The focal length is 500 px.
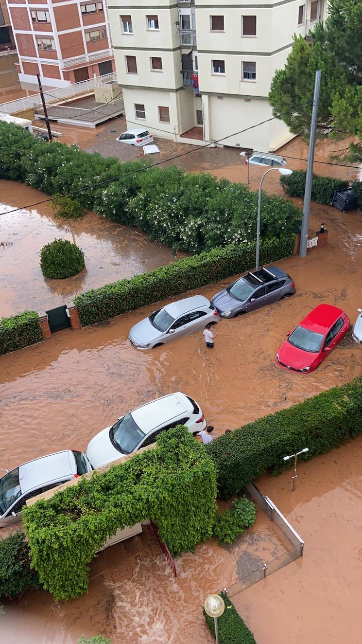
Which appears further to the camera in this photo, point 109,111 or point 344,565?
point 109,111

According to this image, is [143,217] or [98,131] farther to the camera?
[98,131]

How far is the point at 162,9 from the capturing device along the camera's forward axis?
3195 centimetres

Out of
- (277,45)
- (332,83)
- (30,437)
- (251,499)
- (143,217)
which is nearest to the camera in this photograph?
(251,499)

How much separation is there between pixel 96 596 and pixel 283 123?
30405mm

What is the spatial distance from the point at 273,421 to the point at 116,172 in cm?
1784

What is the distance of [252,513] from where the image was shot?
38.3 feet

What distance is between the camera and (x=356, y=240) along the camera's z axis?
73.8 feet

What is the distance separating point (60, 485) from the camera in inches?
445

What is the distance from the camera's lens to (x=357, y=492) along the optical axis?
1224 centimetres

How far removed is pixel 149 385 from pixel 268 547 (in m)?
6.27

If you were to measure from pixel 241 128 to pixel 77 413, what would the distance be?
81.2 feet

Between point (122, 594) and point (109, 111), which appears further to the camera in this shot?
point (109, 111)

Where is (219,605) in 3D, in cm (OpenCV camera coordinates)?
(63, 460, 813)

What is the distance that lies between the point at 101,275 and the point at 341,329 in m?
10.7

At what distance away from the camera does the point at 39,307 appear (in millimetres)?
20306

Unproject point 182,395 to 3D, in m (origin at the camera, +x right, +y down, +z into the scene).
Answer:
(0.05, 2.02, 13.81)

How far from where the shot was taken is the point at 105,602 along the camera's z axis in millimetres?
10567

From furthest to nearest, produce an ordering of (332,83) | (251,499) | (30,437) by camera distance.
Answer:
(332,83) → (30,437) → (251,499)

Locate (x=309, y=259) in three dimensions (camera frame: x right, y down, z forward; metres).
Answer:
(5.54, -2.69, 21.57)

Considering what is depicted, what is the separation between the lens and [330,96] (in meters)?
19.7

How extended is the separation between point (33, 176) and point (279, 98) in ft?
51.3

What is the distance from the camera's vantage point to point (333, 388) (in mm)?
13811
